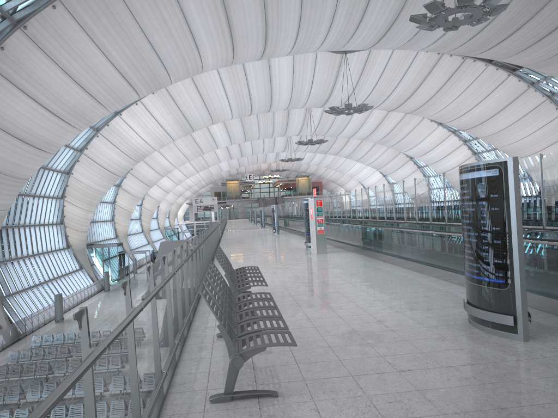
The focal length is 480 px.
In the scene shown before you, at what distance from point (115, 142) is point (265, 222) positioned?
19748mm

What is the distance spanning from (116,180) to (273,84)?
17689mm

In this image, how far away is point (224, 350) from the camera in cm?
520

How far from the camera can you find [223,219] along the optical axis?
169 feet

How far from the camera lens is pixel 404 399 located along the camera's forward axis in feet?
11.9

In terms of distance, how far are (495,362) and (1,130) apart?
25985 millimetres

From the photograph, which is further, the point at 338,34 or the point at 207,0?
the point at 338,34

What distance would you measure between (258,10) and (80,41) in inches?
351

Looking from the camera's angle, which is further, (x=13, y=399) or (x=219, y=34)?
(x=219, y=34)

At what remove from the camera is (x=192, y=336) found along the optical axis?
589 centimetres

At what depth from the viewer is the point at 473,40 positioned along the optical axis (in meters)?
30.4

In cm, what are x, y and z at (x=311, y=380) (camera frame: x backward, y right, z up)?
(-415, 28, -147)

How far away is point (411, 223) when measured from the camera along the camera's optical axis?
14034 mm

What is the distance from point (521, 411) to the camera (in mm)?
3314

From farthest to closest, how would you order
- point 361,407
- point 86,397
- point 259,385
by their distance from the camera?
point 259,385
point 361,407
point 86,397

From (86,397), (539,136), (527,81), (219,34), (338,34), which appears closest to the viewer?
(86,397)

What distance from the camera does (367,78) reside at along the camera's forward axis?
4337 centimetres

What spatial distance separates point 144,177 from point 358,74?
31466 mm

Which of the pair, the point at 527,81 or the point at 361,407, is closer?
the point at 361,407

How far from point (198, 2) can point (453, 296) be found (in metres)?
20.8

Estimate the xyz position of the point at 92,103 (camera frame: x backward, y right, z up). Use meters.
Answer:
(-26.70, -10.31, 5.86)

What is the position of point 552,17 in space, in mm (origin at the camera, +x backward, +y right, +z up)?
(-27377, 15482, 10882)

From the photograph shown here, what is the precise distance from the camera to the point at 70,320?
2.12 meters
